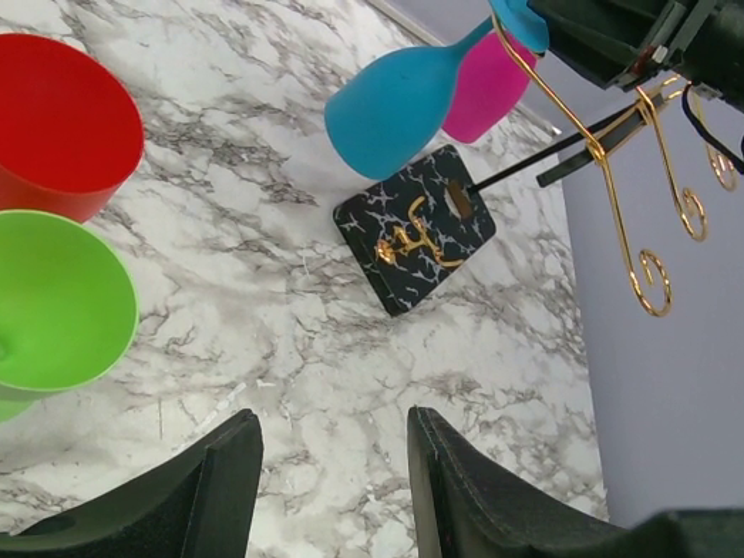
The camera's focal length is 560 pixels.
Using the usual image convention with the origin at the top-left corner, which has a greater row index: the red cup @ x=44, y=124 or the green cup @ x=32, y=299?
A: the green cup
B: the red cup
A
To get the red cup @ x=44, y=124 more centred, should the arm rotate the camera a bit left?
A: no
B: yes
B
Of two statements, 'the green cup @ x=32, y=299 is left of the centre' and 'the green cup @ x=32, y=299 is right of the centre', which is false, the second or the first?
A: the second
B: the first
A
